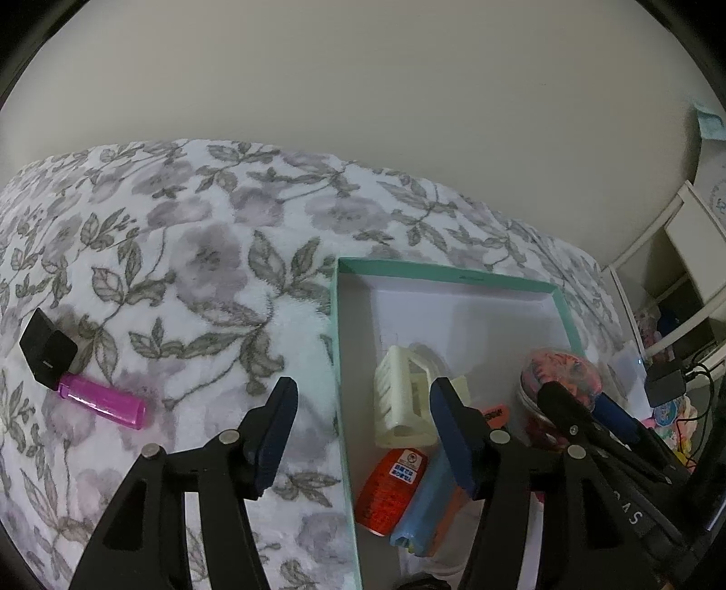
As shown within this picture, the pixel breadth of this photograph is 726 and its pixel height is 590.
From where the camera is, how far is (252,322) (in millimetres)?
173

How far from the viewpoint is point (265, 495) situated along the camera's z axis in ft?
0.41

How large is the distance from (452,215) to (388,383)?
0.22 meters

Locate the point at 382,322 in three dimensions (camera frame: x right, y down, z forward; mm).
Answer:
(14, 7, 195)

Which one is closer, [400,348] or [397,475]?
[397,475]

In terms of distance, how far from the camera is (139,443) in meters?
0.11

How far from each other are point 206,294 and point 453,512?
205 mm

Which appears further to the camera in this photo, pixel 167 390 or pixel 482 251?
pixel 482 251

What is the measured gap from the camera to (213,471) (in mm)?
58

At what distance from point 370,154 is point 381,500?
1.134 ft

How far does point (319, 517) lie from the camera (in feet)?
0.41

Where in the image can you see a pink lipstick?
[102,402]

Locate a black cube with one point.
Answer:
[46,347]

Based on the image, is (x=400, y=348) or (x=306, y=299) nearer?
(x=400, y=348)

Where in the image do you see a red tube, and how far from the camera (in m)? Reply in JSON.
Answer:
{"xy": [393, 486], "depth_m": 0.124}

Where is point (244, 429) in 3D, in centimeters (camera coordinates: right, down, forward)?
(-3.6, 3.6, 7.6)

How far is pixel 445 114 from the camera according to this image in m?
0.26

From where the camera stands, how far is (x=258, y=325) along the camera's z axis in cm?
17.3

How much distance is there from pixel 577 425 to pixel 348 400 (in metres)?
0.13

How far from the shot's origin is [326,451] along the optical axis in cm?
14.6
